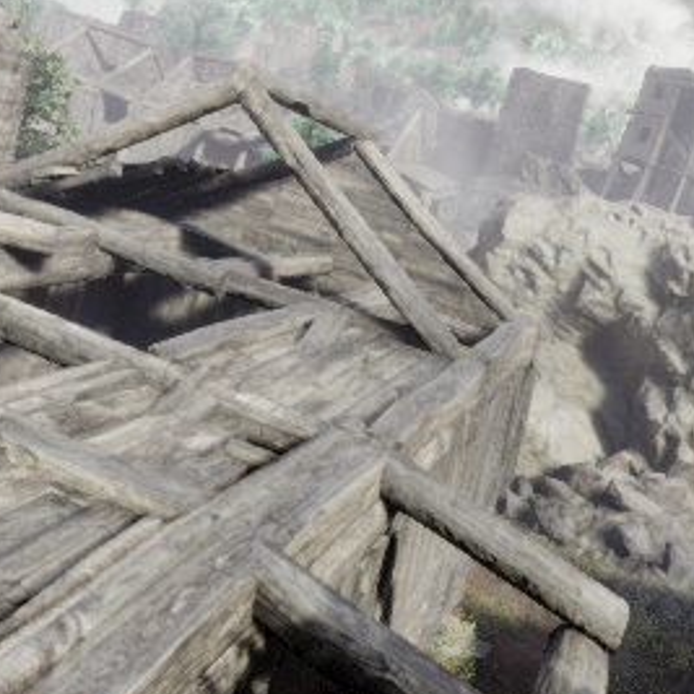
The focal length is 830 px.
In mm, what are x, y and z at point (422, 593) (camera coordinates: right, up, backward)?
(1060, -3327, -11713)

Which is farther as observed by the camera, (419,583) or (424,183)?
(424,183)

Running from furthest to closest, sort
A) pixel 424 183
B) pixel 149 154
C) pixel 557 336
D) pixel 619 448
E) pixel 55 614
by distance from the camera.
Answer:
pixel 149 154
pixel 424 183
pixel 557 336
pixel 619 448
pixel 55 614

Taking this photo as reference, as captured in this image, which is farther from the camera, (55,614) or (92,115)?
(92,115)

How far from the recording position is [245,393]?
806 centimetres

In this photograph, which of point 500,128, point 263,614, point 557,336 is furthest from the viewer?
point 500,128

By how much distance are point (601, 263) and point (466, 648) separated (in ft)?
46.5

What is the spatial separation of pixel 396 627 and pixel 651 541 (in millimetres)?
9356

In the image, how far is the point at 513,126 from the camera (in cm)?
6334

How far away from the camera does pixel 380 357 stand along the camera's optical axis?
1117 cm

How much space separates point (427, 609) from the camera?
12.6 m

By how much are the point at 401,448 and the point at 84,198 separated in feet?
35.1

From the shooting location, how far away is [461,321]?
16492mm

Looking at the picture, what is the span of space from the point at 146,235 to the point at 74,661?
11.1 m

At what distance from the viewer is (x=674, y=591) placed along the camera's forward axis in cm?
1724

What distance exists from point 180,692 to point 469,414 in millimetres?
7017

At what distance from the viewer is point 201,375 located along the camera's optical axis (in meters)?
8.19

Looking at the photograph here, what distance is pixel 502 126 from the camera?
6361cm

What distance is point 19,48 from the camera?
1555 cm

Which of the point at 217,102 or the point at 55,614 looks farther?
the point at 217,102

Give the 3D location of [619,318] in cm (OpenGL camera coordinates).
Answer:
(811, 93, -2433)

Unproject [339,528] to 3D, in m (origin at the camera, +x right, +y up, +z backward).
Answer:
(-0.05, -1.41, -6.77)

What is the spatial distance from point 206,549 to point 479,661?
9.86m
